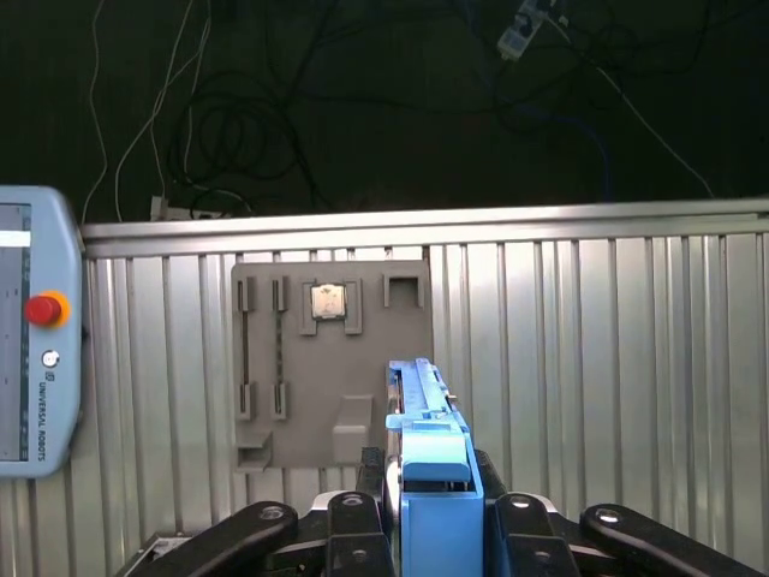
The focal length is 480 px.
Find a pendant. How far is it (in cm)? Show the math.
Location: (36, 348)
Edge pixels: (41, 186), (41, 476)
Span in pixels = 476 - 186 = 290 px
Actual span ≈ 29.3 cm
Depth = focal length × actual span / span in pixels = 480 × 29.3 / 290 = 48.5 cm
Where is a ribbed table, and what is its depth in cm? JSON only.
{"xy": [601, 361], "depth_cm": 51.1}
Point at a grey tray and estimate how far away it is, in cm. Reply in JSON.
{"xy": [347, 348], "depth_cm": 50.2}
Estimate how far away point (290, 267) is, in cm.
50.1
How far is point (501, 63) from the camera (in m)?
1.335
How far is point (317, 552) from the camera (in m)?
0.102
